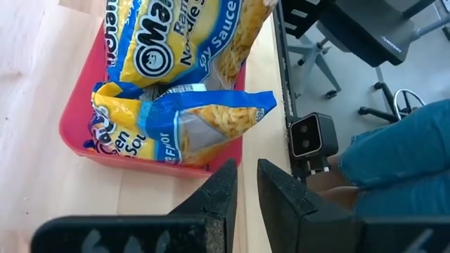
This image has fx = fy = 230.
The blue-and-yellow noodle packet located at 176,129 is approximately 44 millimeters in width.
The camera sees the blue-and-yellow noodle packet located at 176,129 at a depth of 128 millimeters.
